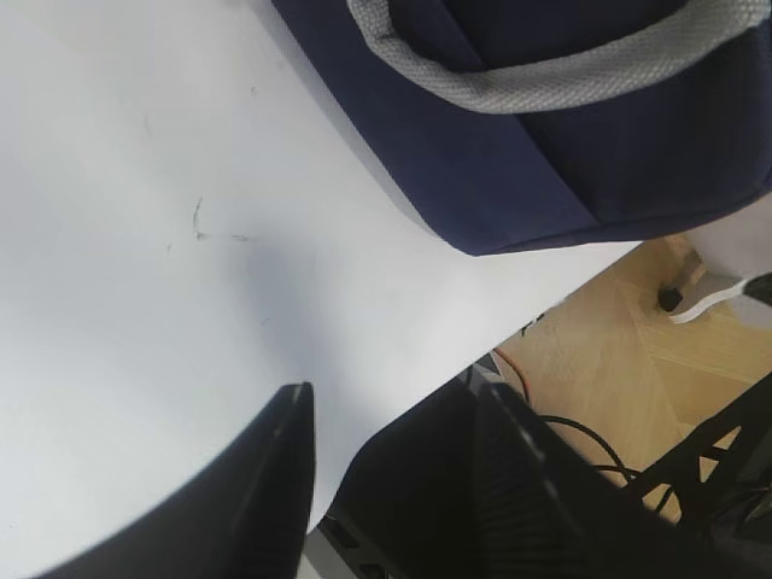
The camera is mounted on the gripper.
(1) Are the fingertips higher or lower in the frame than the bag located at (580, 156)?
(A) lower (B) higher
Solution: A
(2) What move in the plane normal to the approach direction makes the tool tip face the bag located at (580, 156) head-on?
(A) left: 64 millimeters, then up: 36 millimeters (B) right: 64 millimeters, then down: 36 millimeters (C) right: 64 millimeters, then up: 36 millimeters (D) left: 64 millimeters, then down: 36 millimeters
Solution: C
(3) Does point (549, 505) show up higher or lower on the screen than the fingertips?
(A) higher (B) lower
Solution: B
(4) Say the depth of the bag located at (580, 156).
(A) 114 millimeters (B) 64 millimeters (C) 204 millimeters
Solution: C
